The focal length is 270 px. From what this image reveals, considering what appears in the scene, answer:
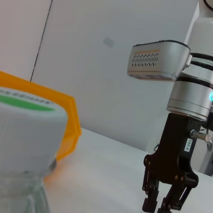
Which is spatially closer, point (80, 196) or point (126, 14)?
point (80, 196)

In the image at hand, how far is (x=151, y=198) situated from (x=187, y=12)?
0.538m

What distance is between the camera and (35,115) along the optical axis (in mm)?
74

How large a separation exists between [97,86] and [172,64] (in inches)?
19.09

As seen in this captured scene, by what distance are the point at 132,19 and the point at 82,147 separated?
390mm

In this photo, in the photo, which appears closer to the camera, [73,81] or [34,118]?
[34,118]

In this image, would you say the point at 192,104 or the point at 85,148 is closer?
the point at 192,104

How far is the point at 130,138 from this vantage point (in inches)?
31.69

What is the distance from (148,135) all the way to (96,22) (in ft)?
1.183

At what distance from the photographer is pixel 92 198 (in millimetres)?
410

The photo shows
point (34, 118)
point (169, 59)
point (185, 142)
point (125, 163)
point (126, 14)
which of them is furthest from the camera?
point (126, 14)

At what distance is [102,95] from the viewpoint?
0.803m

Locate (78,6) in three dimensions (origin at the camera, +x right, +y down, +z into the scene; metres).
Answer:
(-0.081, -0.288, 0.781)

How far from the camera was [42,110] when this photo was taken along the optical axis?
0.079m

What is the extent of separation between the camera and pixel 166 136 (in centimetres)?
39.1

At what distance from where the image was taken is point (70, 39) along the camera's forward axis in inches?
31.36

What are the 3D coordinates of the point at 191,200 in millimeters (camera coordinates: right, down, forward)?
(162, 180, 524)

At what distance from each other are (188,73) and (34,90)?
0.282 meters

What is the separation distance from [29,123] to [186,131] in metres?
0.330

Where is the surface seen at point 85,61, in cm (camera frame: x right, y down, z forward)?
(-6.2, -13.5, 79.8)

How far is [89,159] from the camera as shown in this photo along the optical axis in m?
0.561

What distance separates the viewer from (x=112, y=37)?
0.778 meters

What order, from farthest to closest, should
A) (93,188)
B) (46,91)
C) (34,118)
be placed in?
(46,91) > (93,188) > (34,118)
